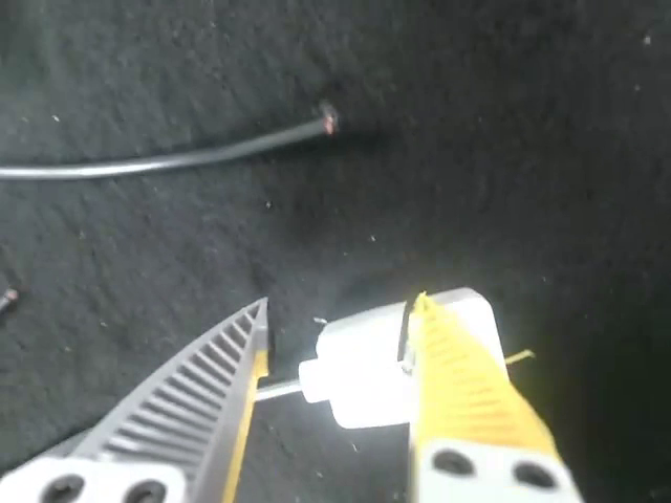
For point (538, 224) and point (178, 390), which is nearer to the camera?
point (178, 390)

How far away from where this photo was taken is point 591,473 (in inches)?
6.00

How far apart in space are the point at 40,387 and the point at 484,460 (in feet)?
0.49

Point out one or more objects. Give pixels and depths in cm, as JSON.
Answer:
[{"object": "white block", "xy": [362, 378], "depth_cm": 13.2}]

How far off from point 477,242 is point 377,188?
0.112 feet

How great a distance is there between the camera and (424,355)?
0.10 m

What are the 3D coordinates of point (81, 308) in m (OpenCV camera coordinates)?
(-0.078, 0.021, 0.155)

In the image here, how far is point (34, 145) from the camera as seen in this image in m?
0.15

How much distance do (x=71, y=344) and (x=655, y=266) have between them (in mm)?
183

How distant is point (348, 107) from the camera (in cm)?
13.9

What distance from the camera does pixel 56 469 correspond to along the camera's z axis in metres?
0.07

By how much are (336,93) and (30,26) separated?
0.09m

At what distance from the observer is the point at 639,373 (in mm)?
146

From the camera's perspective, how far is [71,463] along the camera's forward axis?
0.234ft

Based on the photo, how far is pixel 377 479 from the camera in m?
0.16

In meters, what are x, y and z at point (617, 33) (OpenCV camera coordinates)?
(0.080, -0.057, 0.130)

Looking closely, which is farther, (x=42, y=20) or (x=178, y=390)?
(x=42, y=20)

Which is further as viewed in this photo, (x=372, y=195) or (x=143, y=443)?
(x=372, y=195)
